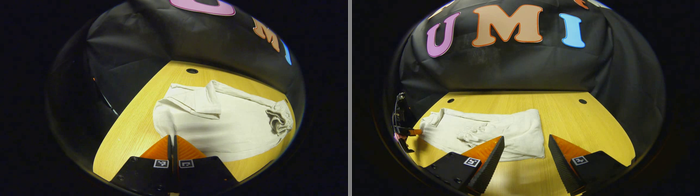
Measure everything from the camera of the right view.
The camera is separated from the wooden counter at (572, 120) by 0.39 m.
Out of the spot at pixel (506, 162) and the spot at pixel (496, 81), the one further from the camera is the spot at pixel (496, 81).
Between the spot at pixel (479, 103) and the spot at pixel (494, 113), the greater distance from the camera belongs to the spot at pixel (479, 103).
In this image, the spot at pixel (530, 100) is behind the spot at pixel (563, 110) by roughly 0.08 m.
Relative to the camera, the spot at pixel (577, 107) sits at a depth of 0.48 m.
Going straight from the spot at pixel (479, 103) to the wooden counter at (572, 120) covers 0.49 m.
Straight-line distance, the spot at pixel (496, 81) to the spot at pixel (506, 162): 0.45 m.
